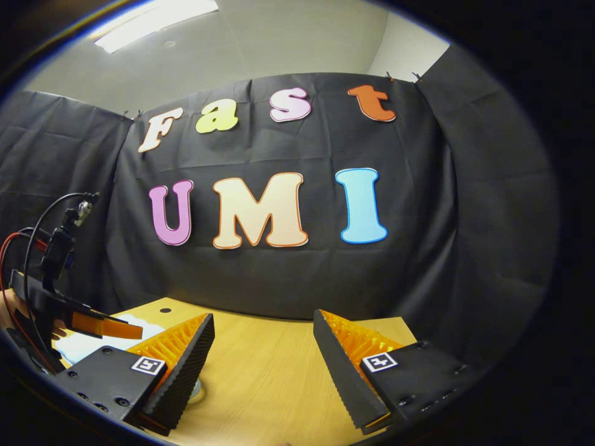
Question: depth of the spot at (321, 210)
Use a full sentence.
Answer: The camera sees the spot at (321, 210) at a depth of 28 inches.

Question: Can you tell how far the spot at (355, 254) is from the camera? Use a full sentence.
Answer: In this image, the depth of the spot at (355, 254) is roughly 27 inches.

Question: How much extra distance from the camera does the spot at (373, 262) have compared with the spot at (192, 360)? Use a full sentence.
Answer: In this image, the spot at (373, 262) is behind the spot at (192, 360) by roughly 24 inches.

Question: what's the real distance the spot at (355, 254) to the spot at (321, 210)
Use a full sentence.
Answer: distance from the spot at (355, 254) to the spot at (321, 210) is roughly 9 inches

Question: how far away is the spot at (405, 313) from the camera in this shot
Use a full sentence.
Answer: The spot at (405, 313) sits 26 inches from the camera.

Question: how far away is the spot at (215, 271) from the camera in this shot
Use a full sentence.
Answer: The estimated depth of the spot at (215, 271) from the camera is 28 inches.

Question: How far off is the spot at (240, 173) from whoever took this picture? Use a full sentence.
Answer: The spot at (240, 173) is at a depth of 29 inches.

